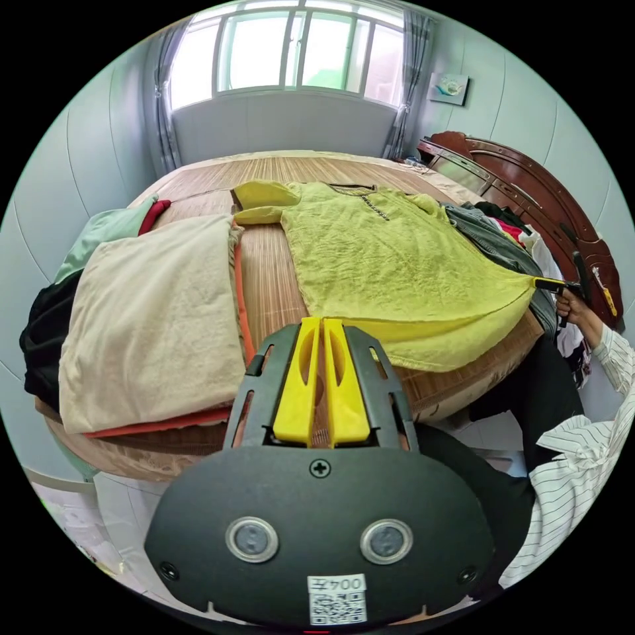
Looking at the spot at 239,430 and the spot at 302,161, the camera sits closer to the spot at 239,430.
Looking at the spot at 264,406 and the spot at 159,249, the camera sits closer to the spot at 264,406.
Looking at the spot at 258,418 and the spot at 267,169, the camera sits closer to the spot at 258,418.
The range from the camera to the spot at 216,294 is 19.5 centimetres.
